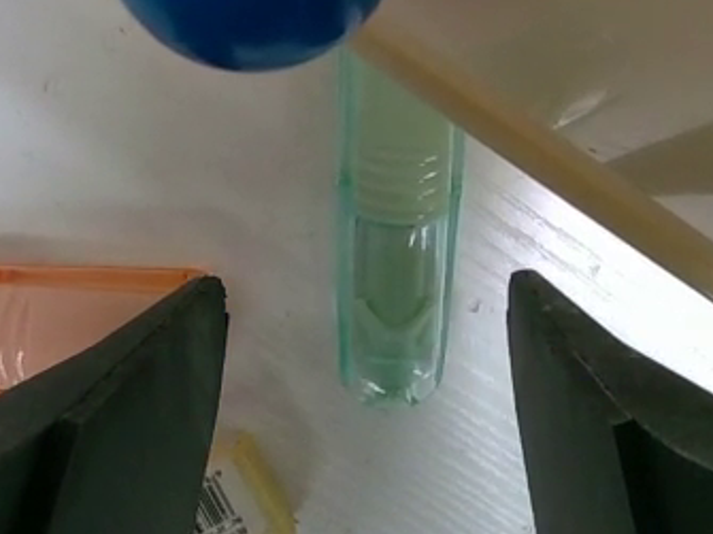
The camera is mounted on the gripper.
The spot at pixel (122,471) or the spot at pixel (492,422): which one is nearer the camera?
The nearer one is the spot at pixel (122,471).
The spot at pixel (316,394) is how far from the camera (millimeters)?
That's 173 mm.
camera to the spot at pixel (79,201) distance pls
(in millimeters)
166 mm.
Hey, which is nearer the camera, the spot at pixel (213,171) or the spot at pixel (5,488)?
The spot at pixel (5,488) is closest.
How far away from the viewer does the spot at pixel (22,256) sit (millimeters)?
About 165 mm from the camera.
